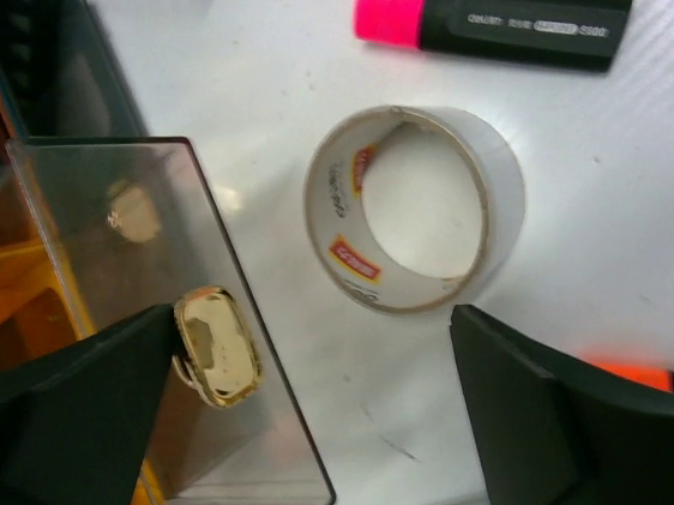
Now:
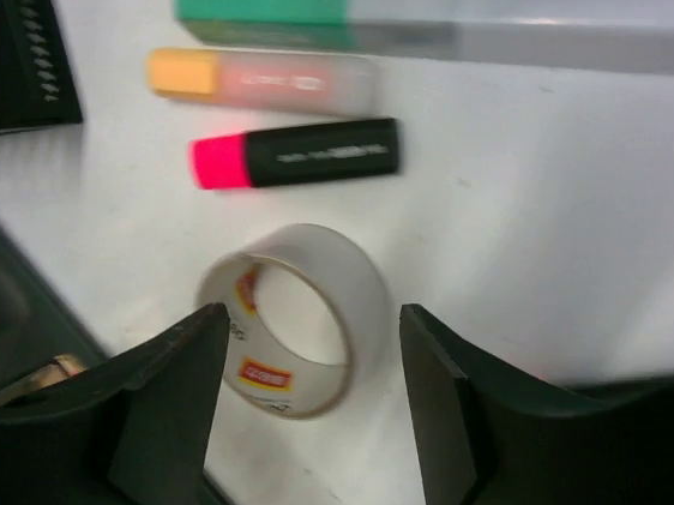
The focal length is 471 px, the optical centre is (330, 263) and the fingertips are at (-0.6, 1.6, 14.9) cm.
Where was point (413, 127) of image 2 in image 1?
[647, 17]
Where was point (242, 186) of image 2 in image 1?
[405, 43]
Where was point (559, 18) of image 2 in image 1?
out of view
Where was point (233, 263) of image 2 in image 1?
[378, 117]
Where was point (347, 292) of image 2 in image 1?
[499, 188]
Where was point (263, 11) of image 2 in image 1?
out of view
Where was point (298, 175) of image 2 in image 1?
[481, 43]
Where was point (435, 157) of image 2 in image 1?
[660, 63]
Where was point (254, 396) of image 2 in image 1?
[343, 277]
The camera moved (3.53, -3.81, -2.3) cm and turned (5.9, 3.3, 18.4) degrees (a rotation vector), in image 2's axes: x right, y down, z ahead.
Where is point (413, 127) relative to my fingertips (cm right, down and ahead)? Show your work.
In image 1: (647, 17)
Lens distortion: small
With the camera's turn undone = (647, 17) rotated by (-5.9, -3.3, -18.4) degrees = (516, 7)
Parallax in y = 7 - 127 = -120 px
Pixels from centre = 7 - 263 = -256 px
Depth = (focal length × move down - pixels from centre × move ahead) / parallax = (471 × (-3.81) - (-256) × (-2.3)) / (-120) = (-1794.51 - 588.8) / (-120) = -2383.31 / (-120) = 19.9 cm
Right of the camera = (x - centre x) × depth / focal length = (413 - 330) × 19.9 / 471 = 3.5 cm
Down from the camera = (y - centre y) × depth / focal length = (127 - 263) × 19.9 / 471 = -5.7 cm
From the fingertips = (right, down, depth) - fingertips = (3.5, -5.7, 19.9) - (-0.6, 1.6, 14.9) = (4.1, -7.3, 5.0) cm
Between the fingers? no
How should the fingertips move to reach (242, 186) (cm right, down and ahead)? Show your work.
In image 1: (405, 43)
Lens distortion: small
With the camera's turn undone = (405, 43) rotated by (-5.9, -3.3, -18.4) degrees = (313, 92)
Parallax in y = 92 - 186 = -94 px
Pixels from centre = 92 - 263 = -171 px
Depth = (focal length × move down - pixels from centre × move ahead) / parallax = (471 × (-3.81) - (-171) × (-2.3)) / (-94) = (-1794.51 - 393.3) / (-94) = -2187.81 / (-94) = 23.3 cm
Right of the camera = (x - centre x) × depth / focal length = (242 - 330) × 23.3 / 471 = -4.4 cm
Down from the camera = (y - centre y) × depth / focal length = (186 - 263) × 23.3 / 471 = -3.8 cm
From the fingertips = (right, down, depth) - fingertips = (-4.4, -3.8, 23.3) - (-0.6, 1.6, 14.9) = (-3.8, -5.4, 8.4) cm
Between the fingers? no
